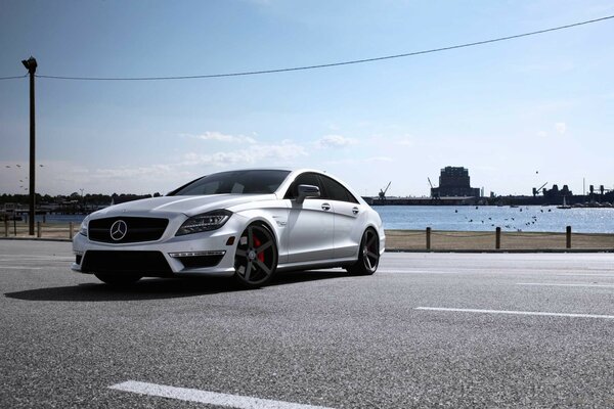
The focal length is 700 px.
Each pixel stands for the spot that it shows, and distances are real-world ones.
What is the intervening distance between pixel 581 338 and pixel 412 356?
1517mm

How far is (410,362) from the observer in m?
4.46

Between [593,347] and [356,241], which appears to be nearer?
[593,347]

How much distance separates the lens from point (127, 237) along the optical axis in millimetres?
8234

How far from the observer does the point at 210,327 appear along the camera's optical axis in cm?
584

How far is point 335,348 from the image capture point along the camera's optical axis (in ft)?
16.2

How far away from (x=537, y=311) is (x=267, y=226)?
3.50m

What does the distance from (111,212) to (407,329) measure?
14.2 feet

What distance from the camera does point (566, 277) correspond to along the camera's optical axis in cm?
1085

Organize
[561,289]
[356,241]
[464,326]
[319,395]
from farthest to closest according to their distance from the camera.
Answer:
[356,241], [561,289], [464,326], [319,395]

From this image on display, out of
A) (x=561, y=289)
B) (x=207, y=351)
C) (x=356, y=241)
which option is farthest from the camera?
(x=356, y=241)

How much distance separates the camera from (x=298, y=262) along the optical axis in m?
9.48

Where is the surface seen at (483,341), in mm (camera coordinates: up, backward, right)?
(-1024, -5230, 1323)

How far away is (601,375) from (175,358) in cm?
264

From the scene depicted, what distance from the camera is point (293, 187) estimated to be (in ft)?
32.1

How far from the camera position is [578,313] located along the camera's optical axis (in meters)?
6.59

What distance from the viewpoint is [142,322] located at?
611 cm

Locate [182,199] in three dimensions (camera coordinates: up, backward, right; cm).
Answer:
(6, -880, -157)

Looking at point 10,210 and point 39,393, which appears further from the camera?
point 10,210

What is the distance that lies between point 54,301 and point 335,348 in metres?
3.98

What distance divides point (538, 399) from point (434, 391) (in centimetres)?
53

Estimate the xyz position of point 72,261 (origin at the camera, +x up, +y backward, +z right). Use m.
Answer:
(-1.25, -15.34, -5.16)

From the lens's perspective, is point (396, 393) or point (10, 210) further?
point (10, 210)
